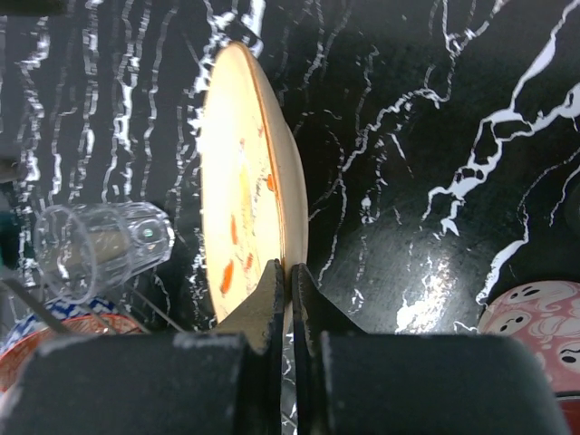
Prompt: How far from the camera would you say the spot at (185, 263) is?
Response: 14 in.

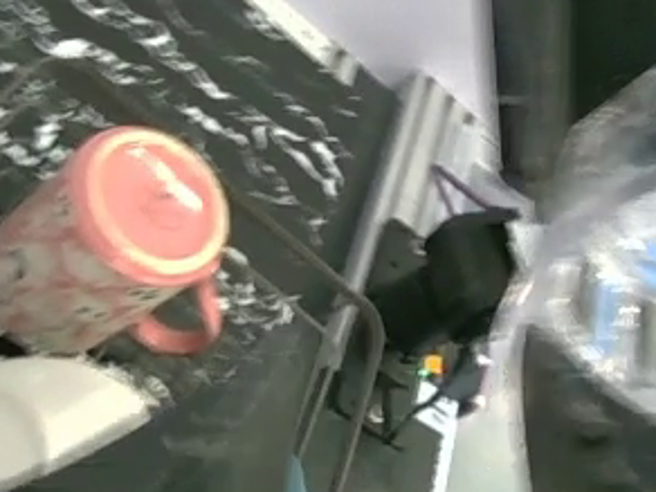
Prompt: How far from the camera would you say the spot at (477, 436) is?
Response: 29 in.

